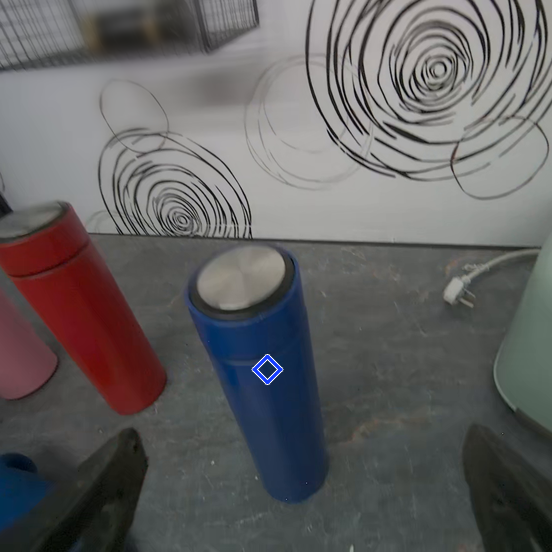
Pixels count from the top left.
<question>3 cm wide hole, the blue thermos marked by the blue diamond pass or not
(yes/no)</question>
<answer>no</answer>
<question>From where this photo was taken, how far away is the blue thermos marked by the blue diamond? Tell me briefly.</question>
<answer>About 18.4 cm.</answer>
